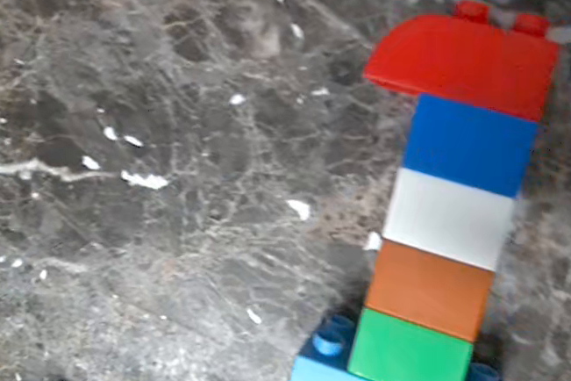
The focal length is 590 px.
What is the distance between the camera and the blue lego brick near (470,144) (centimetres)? 15.7 centimetres
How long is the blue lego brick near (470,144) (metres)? 0.031 metres
